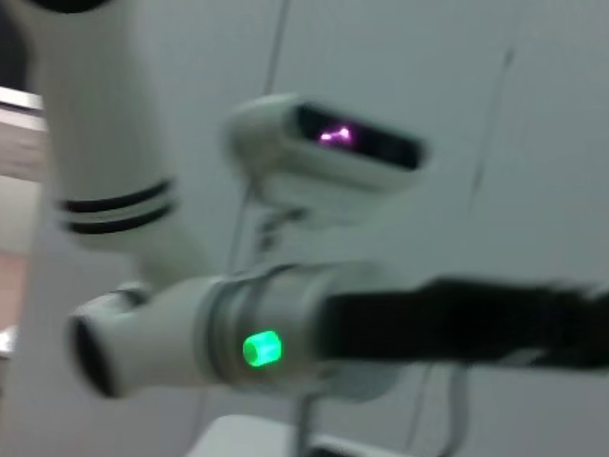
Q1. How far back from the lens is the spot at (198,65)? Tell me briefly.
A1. The spot at (198,65) is at a depth of 131.1 centimetres.

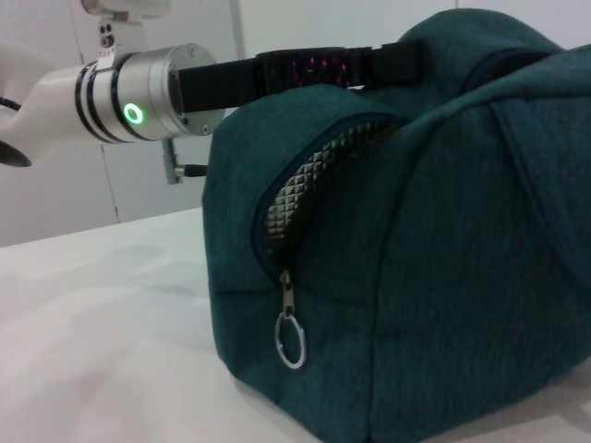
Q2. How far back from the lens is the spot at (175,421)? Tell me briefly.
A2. The spot at (175,421) is at a depth of 33.5 centimetres.

